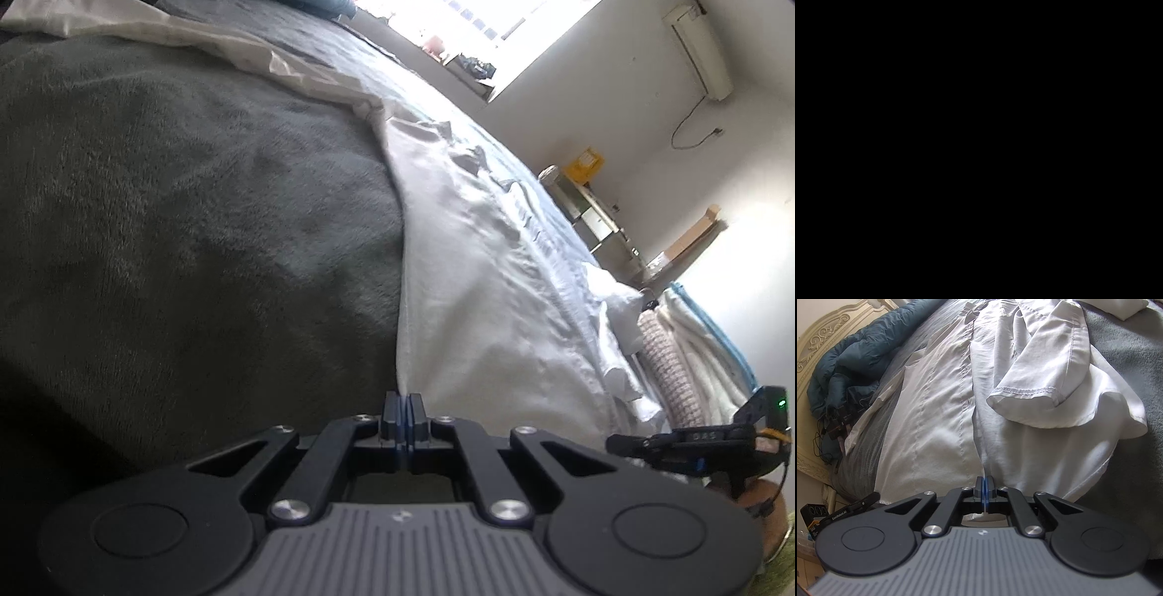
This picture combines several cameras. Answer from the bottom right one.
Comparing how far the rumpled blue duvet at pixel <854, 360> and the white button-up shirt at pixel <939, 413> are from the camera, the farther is the rumpled blue duvet.
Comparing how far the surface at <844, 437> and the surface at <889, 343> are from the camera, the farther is the surface at <889, 343>.
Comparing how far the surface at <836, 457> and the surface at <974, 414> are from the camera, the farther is the surface at <836, 457>.
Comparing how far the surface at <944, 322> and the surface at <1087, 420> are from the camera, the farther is the surface at <944, 322>.
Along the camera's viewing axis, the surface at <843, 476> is 0.512 m out.
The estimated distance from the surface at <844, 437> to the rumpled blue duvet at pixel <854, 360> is 0.414 m.
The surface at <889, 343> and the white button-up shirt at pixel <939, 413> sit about 0.894 m from each other.
